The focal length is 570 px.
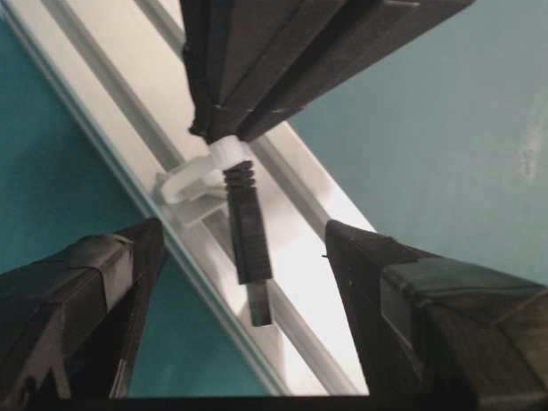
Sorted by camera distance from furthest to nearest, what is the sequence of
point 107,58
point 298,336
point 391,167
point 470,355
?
point 391,167 → point 107,58 → point 298,336 → point 470,355

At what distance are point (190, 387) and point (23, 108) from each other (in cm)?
12.7

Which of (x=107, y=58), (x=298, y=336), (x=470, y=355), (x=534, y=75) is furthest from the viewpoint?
(x=534, y=75)

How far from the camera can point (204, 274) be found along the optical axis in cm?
18.1

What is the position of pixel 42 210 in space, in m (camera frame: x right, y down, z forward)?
(-0.087, 0.002, 0.211)

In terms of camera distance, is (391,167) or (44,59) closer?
(44,59)

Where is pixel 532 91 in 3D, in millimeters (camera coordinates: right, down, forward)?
(120, -53, 265)

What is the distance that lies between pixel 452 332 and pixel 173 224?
117 millimetres

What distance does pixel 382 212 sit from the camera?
0.762 ft

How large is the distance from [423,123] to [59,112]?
0.153 metres

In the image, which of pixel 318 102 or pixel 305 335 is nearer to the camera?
pixel 305 335

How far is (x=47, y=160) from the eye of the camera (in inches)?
8.58

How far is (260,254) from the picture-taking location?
0.140 meters

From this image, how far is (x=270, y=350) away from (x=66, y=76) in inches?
4.68

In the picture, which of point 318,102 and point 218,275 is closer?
point 218,275

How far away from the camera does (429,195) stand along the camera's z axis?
238 millimetres

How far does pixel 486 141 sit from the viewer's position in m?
0.252

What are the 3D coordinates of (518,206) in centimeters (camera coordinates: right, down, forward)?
(10.3, 0.0, 24.3)

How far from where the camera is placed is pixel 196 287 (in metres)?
0.199

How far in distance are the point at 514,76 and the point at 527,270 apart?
9.3cm

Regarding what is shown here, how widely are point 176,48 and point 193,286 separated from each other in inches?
3.51

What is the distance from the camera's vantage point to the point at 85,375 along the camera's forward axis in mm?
125

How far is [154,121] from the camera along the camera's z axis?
19.9cm
